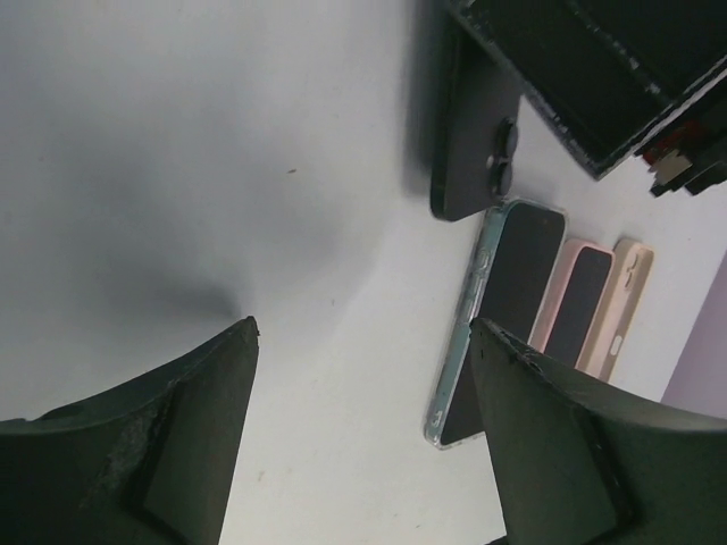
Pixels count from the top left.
[request] If you swept your gaze across the photo from one side edge to the other, which edge, left or right, should you start from to reach the phone at <524, 232> as late as possible?
A) left B) right
[reply] A
[request] Where should a robot be, right or left of the beige case at <634, 258>, to push it away from the side edge of the picture it's nearest?
A) left B) right
[reply] B
[request] After a left-right mirror of this image, would the phone at <524, 232> sit in the left or right half?
A) right B) left
[reply] B
